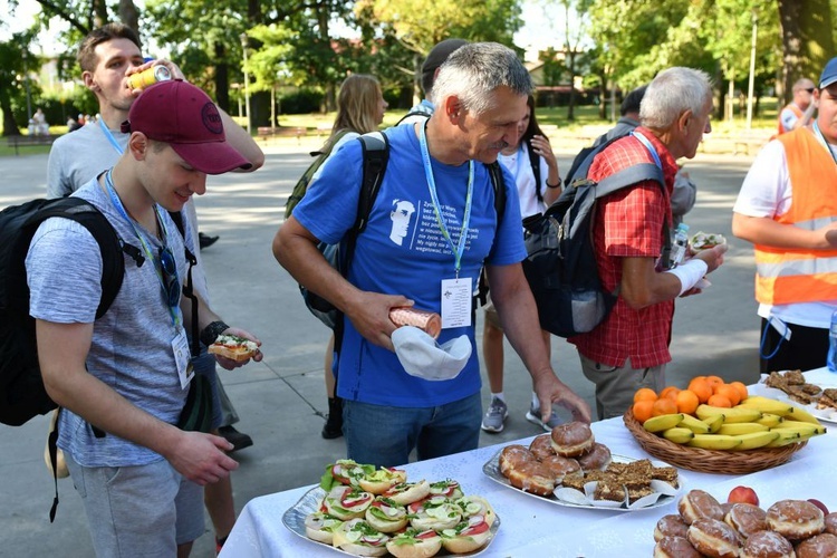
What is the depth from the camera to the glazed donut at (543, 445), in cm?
219.3
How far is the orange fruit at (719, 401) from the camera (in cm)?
240.4
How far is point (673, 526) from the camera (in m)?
1.782
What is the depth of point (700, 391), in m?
2.438
